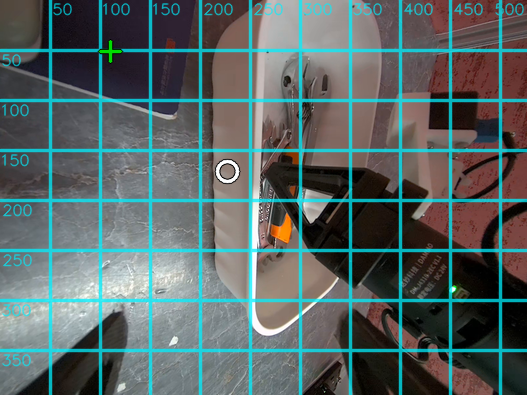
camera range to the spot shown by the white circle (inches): 6.4
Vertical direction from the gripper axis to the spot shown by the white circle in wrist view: up
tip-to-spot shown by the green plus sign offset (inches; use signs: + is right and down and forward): -2.6, -3.9, +3.1
